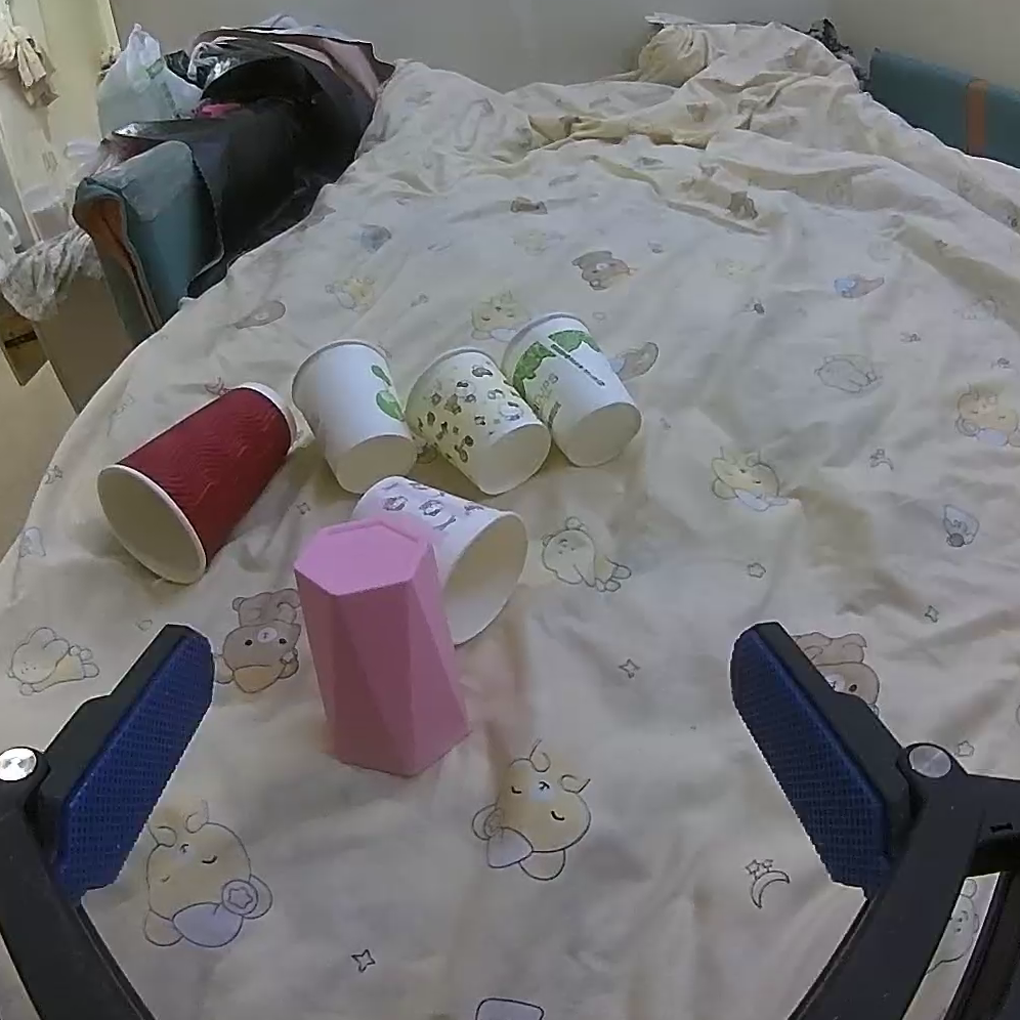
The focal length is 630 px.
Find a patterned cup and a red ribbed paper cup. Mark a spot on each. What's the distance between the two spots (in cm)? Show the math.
Patterned cup: at (465, 410), depth ~ 36.6 cm
Red ribbed paper cup: at (180, 493), depth ~ 32.4 cm
Difference in the image plane ~ 16.4 cm
Depth difference = 36.6 - 32.4 = 4.2 cm
Distance = sqrt(difference in the image plane**2 + depth difference**2) = sqrt(16.4**2 + 4.2**2) = 16.9 cm
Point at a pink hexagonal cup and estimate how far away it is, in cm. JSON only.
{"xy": [369, 581], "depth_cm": 21.6}
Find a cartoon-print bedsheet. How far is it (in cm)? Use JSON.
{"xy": [948, 405], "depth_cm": 35.8}
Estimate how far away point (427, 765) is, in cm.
24.4
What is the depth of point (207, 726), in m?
0.267
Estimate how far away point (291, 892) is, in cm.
19.8
